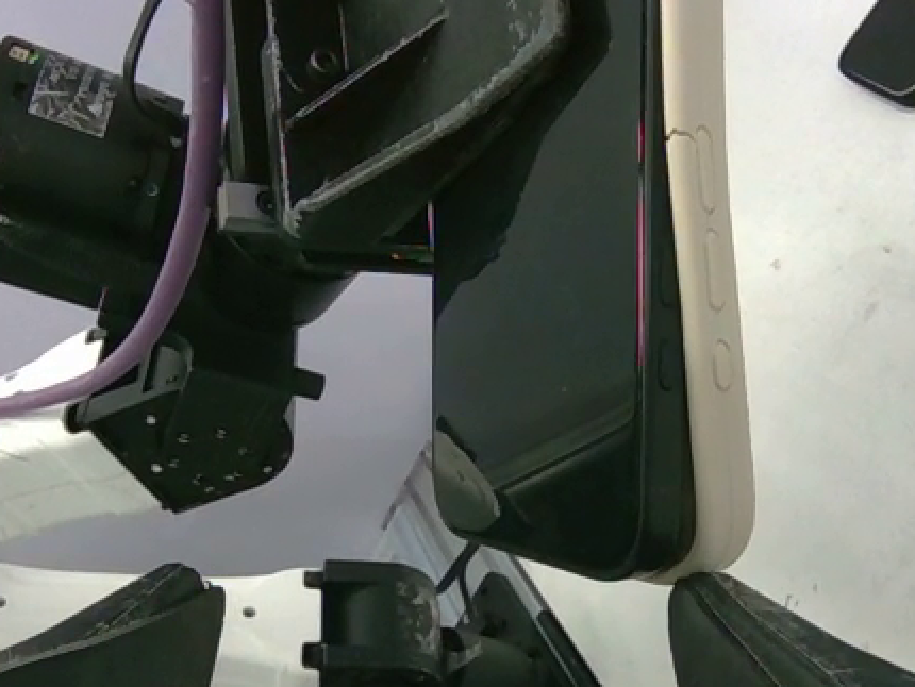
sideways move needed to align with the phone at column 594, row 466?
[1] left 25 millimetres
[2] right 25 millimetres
[2] right 25 millimetres
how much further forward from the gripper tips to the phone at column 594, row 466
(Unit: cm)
1.2 centimetres
